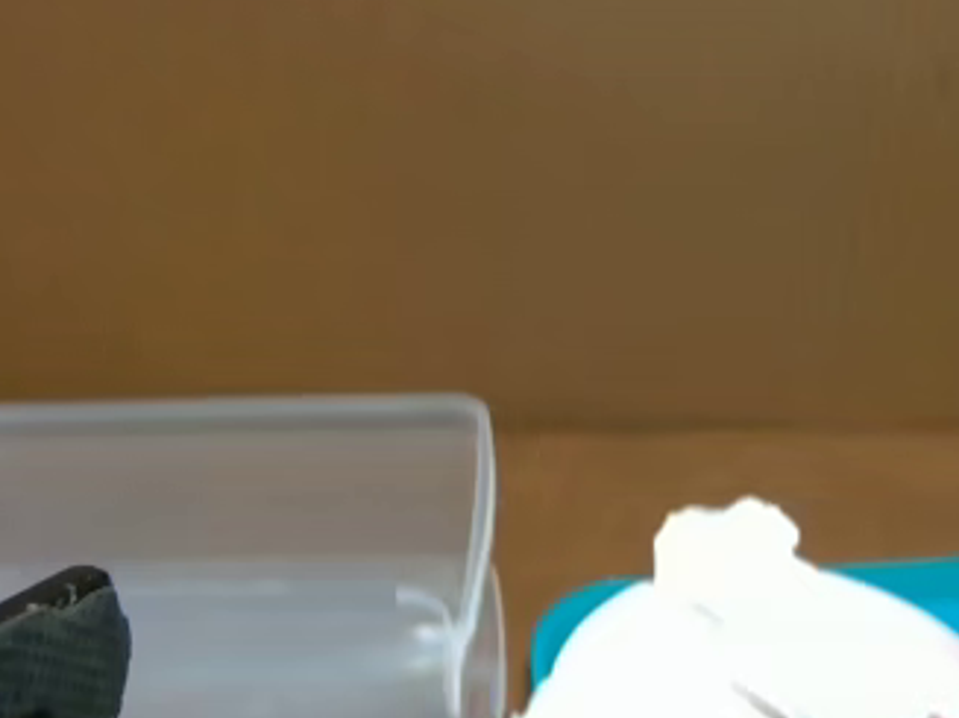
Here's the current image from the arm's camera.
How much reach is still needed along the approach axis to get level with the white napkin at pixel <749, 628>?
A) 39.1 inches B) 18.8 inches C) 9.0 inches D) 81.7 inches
C

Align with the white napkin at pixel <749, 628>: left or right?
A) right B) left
A

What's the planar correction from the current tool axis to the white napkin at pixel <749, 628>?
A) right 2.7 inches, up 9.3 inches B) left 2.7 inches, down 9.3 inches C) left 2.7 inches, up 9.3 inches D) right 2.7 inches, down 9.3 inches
D

